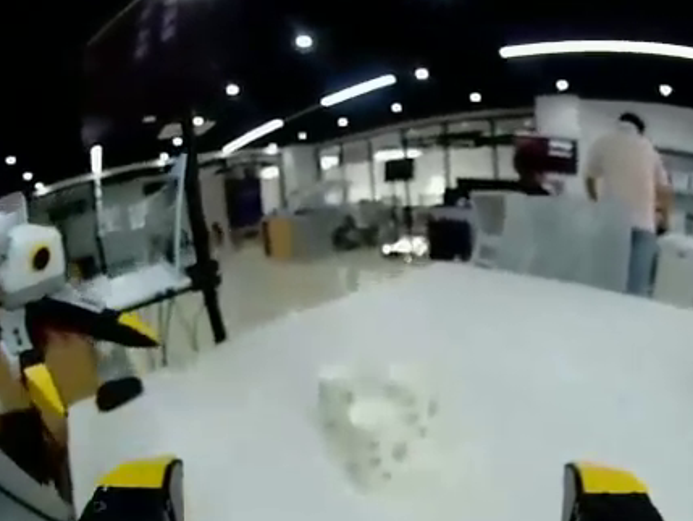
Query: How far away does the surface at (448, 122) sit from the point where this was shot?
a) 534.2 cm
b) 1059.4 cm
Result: a) 534.2 cm
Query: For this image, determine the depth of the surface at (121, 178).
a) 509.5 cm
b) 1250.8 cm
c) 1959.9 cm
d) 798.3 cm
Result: a) 509.5 cm
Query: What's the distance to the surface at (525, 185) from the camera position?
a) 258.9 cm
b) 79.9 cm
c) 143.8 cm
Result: a) 258.9 cm
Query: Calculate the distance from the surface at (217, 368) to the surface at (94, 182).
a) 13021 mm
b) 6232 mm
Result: b) 6232 mm
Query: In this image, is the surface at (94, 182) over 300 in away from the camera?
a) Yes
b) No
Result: b) No
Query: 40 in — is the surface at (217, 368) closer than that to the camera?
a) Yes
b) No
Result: a) Yes
